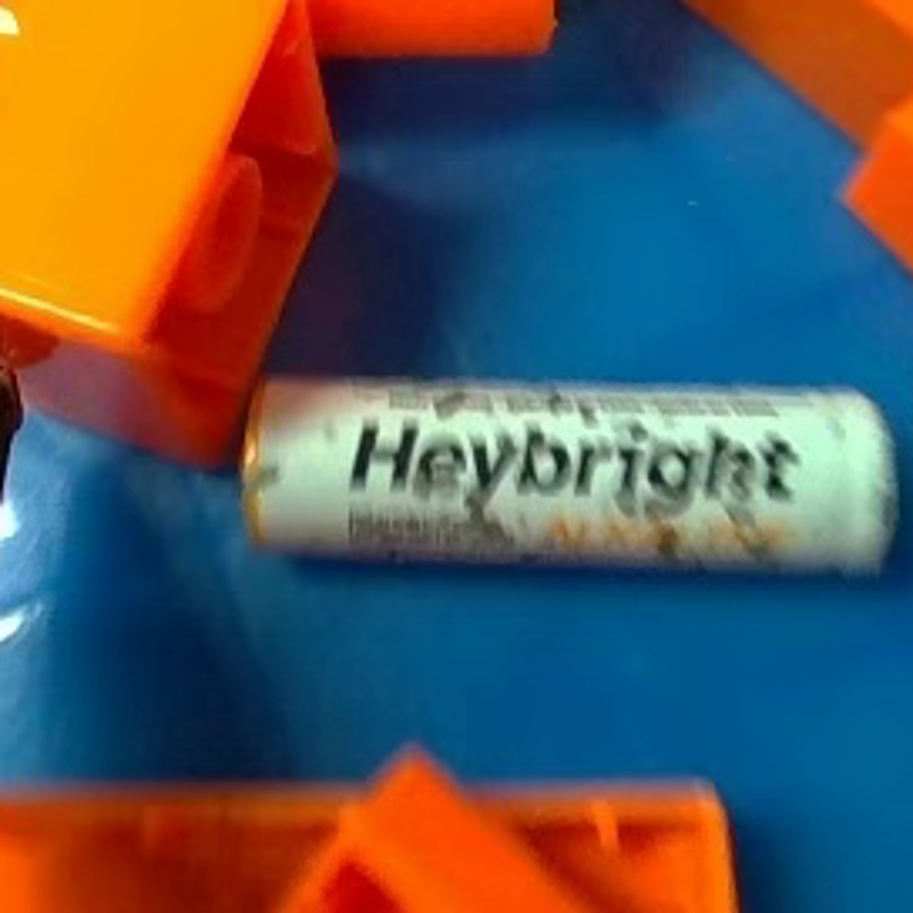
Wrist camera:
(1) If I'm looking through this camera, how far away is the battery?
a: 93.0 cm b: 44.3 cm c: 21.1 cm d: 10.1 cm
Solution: d
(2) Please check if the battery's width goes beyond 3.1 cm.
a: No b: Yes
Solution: a
